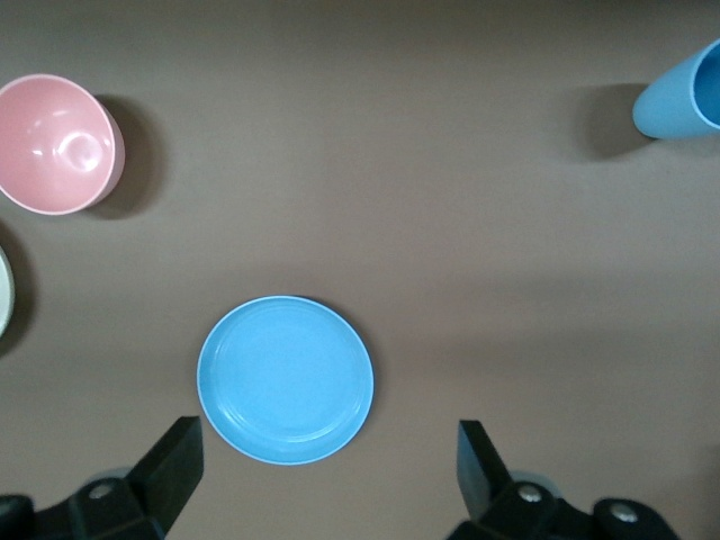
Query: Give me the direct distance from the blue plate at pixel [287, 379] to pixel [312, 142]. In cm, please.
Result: About 27.1 centimetres, straight-line.
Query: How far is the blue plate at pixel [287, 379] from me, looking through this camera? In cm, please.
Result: 50.8 centimetres from the camera.
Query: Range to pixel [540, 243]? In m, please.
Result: That's 0.482 metres.
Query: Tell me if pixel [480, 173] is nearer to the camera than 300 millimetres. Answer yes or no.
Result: No.
